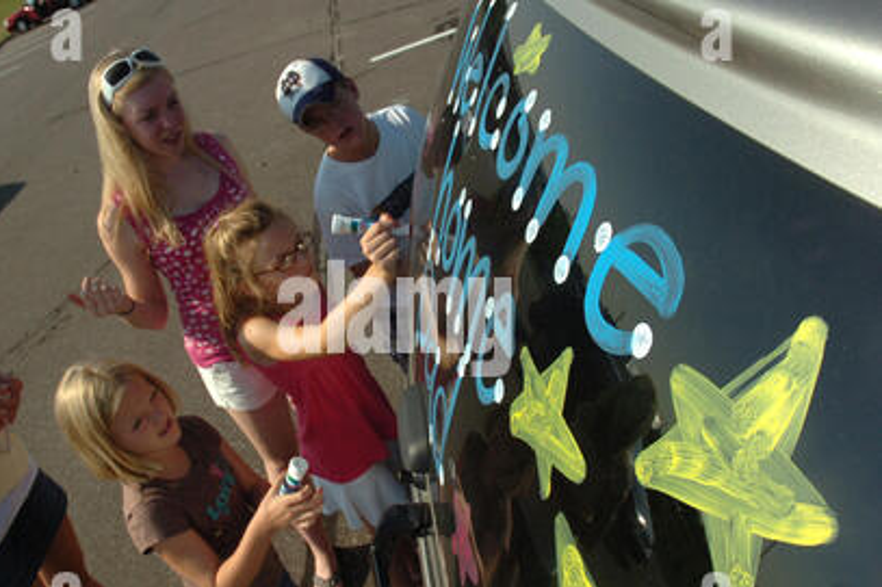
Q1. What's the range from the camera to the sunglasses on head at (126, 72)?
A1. It's about 2081mm away.

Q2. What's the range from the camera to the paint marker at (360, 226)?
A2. It's about 1878mm away.

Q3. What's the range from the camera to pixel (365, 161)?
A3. It's about 2177mm away.

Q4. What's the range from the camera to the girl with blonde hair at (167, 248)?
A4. It's about 2129mm away.

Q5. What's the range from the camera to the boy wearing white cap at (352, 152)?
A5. It's about 2165mm away.

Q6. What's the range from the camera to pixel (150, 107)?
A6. It's about 2097mm away.

